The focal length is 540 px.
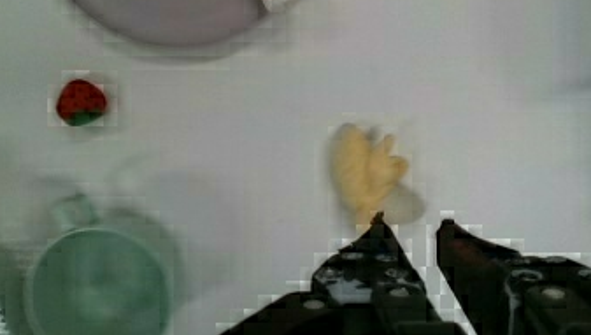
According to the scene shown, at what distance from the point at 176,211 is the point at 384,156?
204mm

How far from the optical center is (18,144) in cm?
53.1

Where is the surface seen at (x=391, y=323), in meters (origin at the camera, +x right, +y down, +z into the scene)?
(0.017, 0.027, 0.093)

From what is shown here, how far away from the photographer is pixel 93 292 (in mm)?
488

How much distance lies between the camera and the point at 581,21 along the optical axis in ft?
1.608

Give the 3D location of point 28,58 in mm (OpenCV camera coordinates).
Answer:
(-254, -104, 524)

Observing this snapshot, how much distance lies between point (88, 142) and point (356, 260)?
44.8 centimetres

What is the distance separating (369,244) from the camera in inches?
5.70

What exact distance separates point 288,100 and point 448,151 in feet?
0.519

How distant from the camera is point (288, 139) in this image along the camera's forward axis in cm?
51.4

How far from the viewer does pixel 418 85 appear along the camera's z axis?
0.505 meters

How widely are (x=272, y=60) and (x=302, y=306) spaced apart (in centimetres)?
42.6

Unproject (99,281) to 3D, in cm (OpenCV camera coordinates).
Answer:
(-17.3, 10.0, 48.9)

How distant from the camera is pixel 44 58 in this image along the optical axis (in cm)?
52.3

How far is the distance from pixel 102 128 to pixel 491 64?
0.373 meters

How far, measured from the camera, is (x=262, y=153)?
51.6cm

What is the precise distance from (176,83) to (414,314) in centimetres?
45.3

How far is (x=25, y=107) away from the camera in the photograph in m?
0.529
